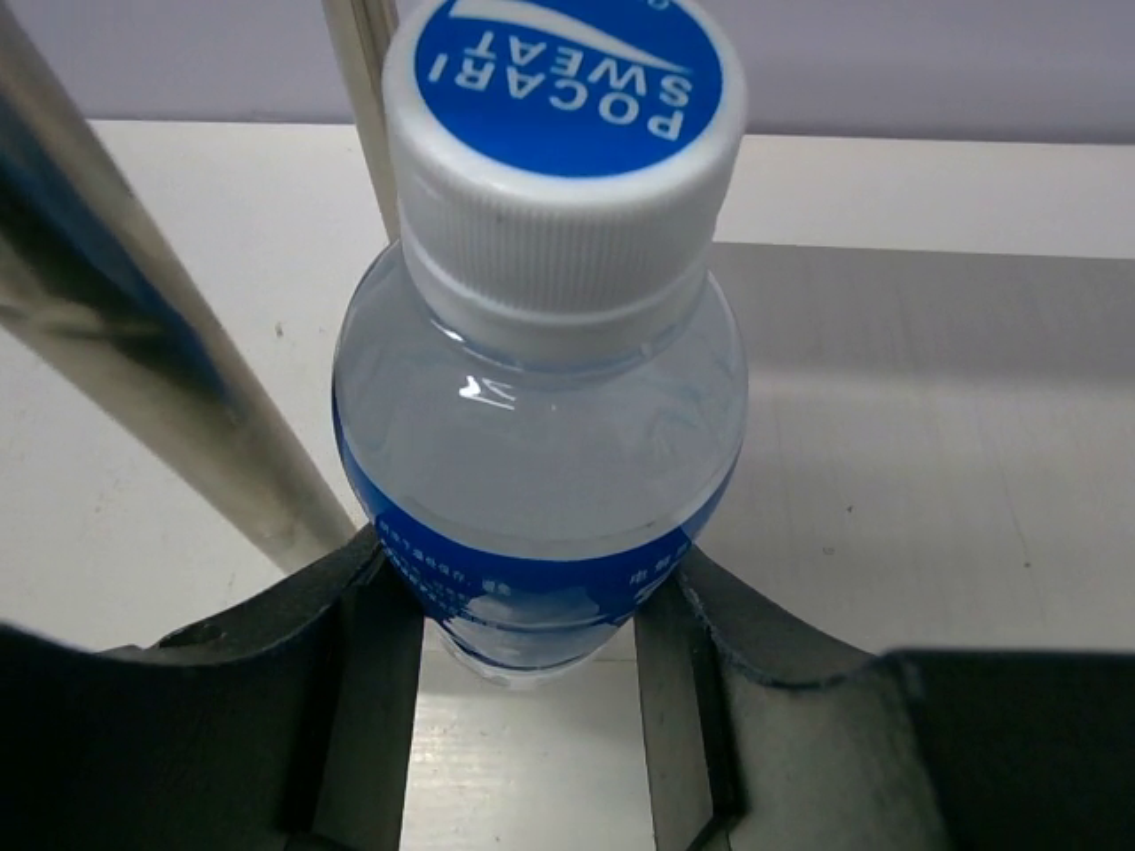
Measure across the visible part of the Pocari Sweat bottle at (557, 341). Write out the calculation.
True size ≈ 5.1 cm
Endpoints: (339, 341), (738, 341)
Size in the image = 738 - 339 = 399 px
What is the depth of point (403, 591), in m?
0.115
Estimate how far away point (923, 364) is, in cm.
29.9
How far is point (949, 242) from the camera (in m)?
0.422
